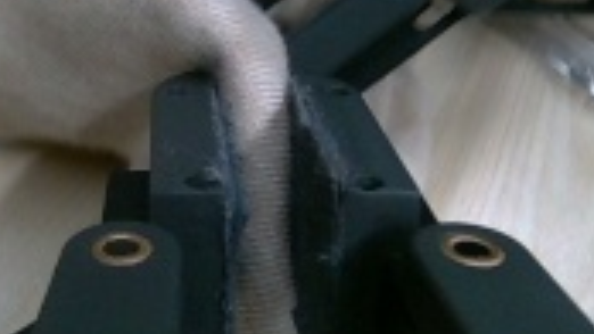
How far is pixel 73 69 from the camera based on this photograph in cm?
9.1

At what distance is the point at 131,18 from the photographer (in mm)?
84

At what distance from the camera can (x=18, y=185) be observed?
0.13 meters

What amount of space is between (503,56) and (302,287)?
0.13 m

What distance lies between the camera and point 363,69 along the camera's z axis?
4.97 inches

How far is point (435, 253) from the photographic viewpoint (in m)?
0.07

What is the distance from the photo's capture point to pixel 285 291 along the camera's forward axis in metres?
0.09

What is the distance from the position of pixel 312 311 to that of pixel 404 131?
9.6cm

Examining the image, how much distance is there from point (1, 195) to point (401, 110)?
0.09m

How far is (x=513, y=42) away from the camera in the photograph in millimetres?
199

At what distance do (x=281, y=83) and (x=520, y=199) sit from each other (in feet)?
0.33

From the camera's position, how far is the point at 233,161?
0.08m

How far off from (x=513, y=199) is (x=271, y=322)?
10.1cm

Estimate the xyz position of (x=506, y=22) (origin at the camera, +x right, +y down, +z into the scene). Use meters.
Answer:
(0.054, -0.038, 0.200)

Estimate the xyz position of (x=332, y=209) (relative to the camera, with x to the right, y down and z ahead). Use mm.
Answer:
(3, 4, 75)

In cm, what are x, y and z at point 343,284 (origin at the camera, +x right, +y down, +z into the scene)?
(0.4, 1.1, 7.6)

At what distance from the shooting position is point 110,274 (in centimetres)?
6.4

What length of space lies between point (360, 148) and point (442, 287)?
0.02m
